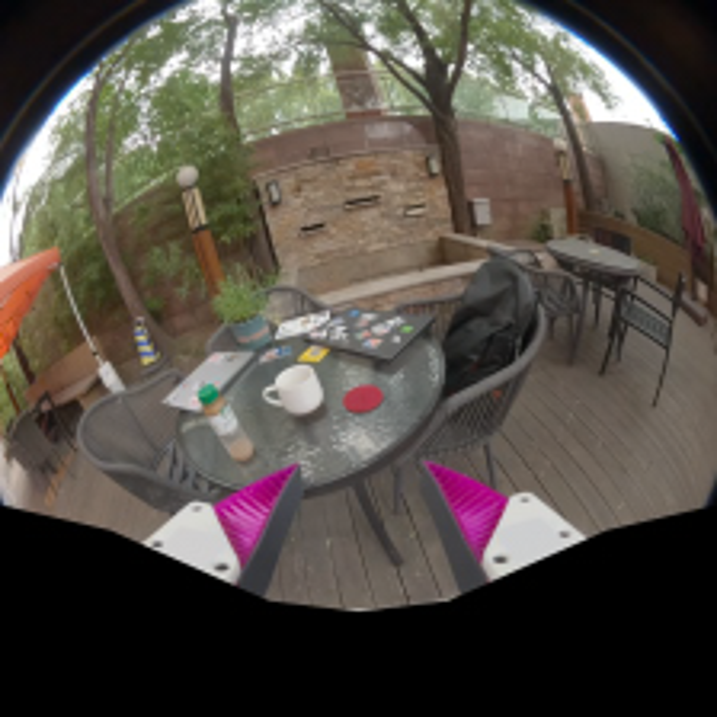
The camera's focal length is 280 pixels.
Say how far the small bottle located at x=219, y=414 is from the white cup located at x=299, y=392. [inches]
7.0 inches
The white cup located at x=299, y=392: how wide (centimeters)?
10.0 centimeters
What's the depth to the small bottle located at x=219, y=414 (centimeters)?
46.2 centimeters
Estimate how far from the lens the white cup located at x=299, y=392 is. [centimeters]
57.9 centimeters
